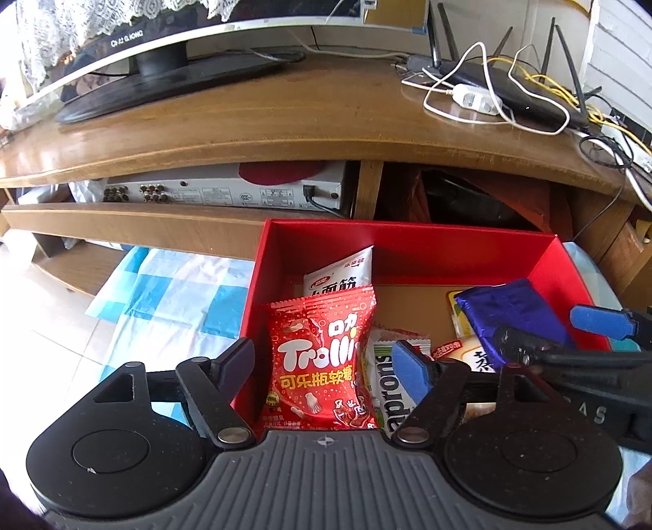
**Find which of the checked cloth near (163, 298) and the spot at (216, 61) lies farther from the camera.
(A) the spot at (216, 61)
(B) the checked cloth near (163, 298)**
A

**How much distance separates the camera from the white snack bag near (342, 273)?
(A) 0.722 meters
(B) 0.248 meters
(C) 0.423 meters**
B

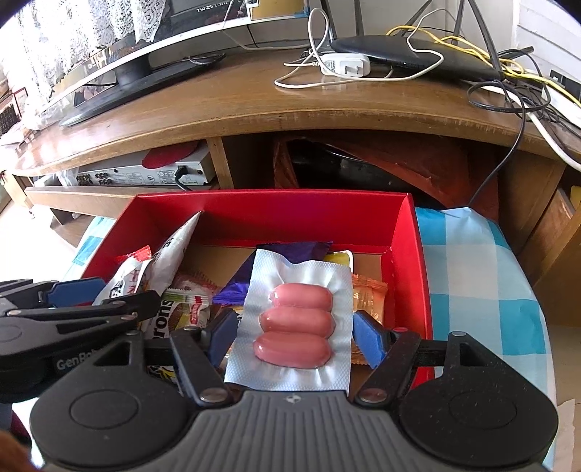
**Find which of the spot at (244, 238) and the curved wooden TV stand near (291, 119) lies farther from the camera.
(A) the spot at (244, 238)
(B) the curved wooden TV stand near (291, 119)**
A

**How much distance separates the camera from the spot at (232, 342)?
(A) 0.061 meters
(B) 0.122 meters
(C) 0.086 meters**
B

